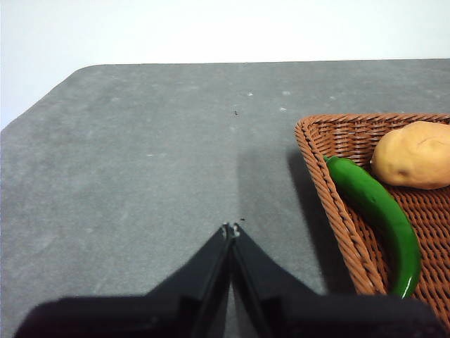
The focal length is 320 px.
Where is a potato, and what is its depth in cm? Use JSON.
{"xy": [411, 155], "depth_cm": 29.0}
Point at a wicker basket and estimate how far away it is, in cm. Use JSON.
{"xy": [350, 136], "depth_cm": 35.2}
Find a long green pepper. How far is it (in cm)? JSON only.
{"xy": [364, 193], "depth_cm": 27.4}
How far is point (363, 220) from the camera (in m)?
0.282
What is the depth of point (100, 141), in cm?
42.8
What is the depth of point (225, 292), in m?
0.113
